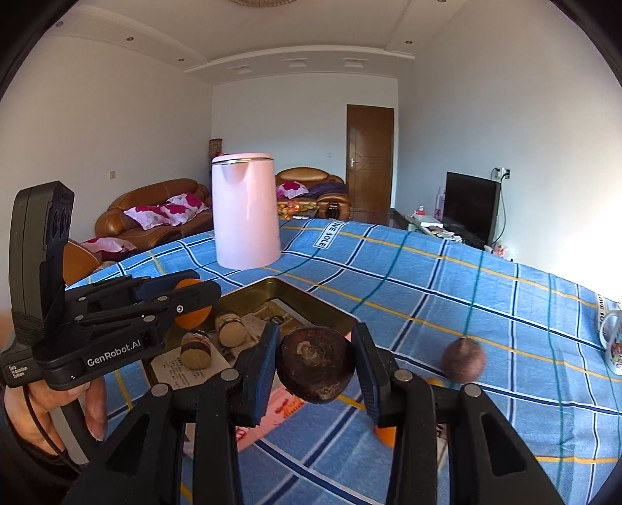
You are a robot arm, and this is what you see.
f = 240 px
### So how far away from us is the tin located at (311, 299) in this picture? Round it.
~28 cm

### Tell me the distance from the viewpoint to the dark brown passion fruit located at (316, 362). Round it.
~10 cm

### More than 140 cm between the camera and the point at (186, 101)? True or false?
True

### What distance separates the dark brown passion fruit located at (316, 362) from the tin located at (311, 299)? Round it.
~18 cm

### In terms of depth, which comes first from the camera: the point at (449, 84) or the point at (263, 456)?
The point at (263, 456)

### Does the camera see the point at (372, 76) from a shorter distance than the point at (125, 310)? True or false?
False

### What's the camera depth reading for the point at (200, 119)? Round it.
~335 cm

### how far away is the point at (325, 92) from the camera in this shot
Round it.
~344 cm

